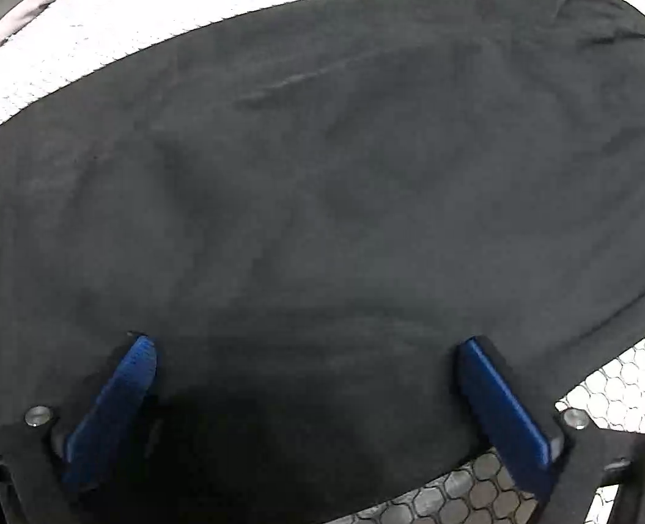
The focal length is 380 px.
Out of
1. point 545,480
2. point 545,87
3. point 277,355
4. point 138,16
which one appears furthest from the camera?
point 138,16

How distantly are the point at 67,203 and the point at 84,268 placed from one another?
0.135ft

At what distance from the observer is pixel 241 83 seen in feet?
0.583

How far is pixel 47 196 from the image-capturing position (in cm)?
14.8

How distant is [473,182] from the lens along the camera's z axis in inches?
5.82

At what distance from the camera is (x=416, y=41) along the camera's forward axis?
19.7 cm

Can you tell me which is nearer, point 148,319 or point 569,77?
point 148,319

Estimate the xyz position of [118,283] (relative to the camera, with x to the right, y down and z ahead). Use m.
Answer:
(-0.077, 0.009, 0.128)

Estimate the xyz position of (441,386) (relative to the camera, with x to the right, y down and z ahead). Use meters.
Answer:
(0.038, 0.040, 0.111)

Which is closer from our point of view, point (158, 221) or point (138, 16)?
point (158, 221)

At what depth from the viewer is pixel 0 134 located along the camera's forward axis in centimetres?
17.6

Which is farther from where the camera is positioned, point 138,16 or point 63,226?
point 138,16

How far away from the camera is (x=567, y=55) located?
0.203 meters

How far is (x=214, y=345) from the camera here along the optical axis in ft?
0.390

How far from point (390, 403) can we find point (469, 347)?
0.030 m

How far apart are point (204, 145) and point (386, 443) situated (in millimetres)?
141

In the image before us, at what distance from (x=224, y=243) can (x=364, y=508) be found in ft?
0.340

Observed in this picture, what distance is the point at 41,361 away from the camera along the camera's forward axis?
0.110 meters

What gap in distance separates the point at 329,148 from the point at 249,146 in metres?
0.035

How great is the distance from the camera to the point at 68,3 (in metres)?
0.310

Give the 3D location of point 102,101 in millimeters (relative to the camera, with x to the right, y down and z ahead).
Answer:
(-131, -95, 181)

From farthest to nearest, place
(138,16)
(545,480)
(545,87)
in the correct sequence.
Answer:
(138,16) → (545,87) → (545,480)
